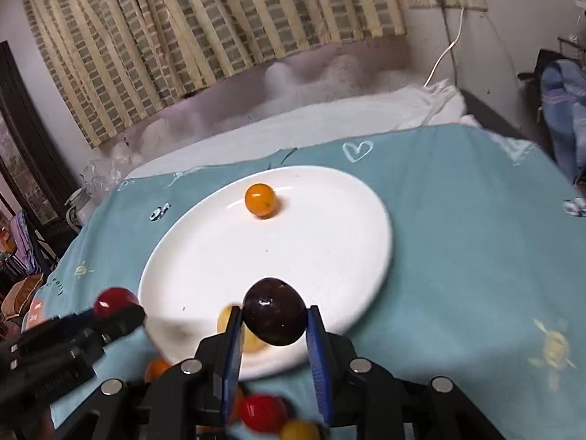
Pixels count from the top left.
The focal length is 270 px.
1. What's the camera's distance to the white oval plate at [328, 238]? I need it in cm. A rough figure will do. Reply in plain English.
Measured from the camera, the white oval plate at [328, 238] is 26 cm away.
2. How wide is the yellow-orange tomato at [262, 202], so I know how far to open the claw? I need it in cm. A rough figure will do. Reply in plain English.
For the yellow-orange tomato at [262, 202], the width is 4 cm.
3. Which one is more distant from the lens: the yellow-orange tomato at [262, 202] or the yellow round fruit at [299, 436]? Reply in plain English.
Of the pair the yellow-orange tomato at [262, 202] and the yellow round fruit at [299, 436], the one farther out is the yellow-orange tomato.
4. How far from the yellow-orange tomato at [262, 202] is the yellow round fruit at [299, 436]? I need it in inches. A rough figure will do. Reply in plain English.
The real-world distance between the yellow round fruit at [299, 436] and the yellow-orange tomato at [262, 202] is approximately 9 in.
